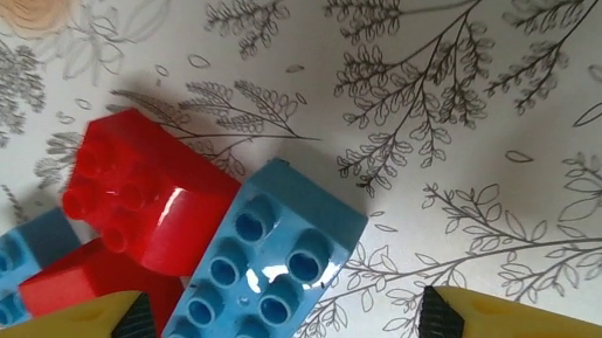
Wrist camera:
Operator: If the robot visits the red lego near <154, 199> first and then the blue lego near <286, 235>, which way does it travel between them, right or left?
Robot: Right
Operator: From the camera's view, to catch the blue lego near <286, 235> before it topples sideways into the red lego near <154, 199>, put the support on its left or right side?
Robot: Left
